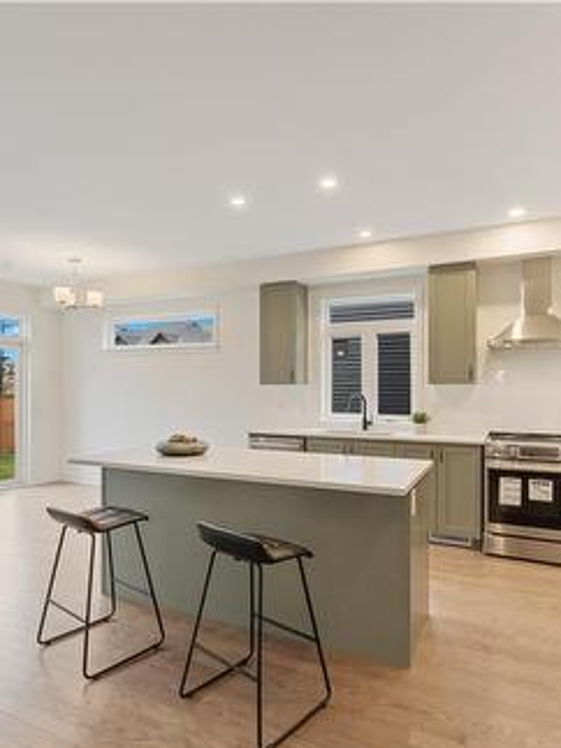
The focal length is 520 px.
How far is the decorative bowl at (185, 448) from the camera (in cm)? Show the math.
Edge pixels: (156, 449), (208, 448)
Actual size ≈ 34.8 cm
Size in pixels = √((208 - 156)² + (449 - 448)²) = 52 px
Distance from the camera = focal length × actual size / size in pixels = 520 × 34.8 / 52 = 348.0 cm
